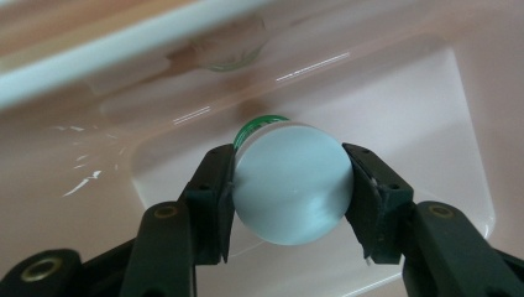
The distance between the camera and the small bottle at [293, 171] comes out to 3.4 inches.
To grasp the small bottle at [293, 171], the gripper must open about 1.6 inches.
